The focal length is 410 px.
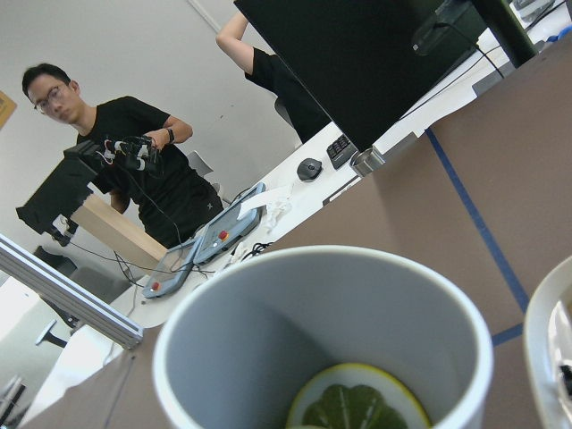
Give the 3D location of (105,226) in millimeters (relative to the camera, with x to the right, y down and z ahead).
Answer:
(-694, 52, 1582)

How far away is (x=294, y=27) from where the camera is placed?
0.62 m

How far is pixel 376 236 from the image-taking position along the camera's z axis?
1.904 ft

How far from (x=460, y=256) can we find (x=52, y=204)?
1501 mm

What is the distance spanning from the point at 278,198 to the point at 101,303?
53.3 cm

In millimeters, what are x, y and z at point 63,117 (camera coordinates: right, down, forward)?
(-902, -386, 1667)

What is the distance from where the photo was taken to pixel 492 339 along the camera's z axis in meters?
0.36

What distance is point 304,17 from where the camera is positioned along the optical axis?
2.019 ft

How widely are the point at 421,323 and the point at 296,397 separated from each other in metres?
0.06

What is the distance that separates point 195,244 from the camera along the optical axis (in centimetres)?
144.7

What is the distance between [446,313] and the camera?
0.12 m

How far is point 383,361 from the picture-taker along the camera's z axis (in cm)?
14.1

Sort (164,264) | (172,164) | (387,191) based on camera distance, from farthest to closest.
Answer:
1. (172,164)
2. (164,264)
3. (387,191)

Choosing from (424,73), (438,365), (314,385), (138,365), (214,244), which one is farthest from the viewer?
(214,244)

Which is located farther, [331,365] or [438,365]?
[331,365]

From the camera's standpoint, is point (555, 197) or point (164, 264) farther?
point (164, 264)

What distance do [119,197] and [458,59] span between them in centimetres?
159.9

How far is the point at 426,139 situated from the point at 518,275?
32.9 cm

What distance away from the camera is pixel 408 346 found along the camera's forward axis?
133 mm

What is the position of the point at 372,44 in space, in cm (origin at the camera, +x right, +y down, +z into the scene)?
(13.4, -26.6, 65.1)

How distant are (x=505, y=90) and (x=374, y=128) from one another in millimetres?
202

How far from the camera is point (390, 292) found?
0.438 feet

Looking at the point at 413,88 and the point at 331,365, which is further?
the point at 413,88
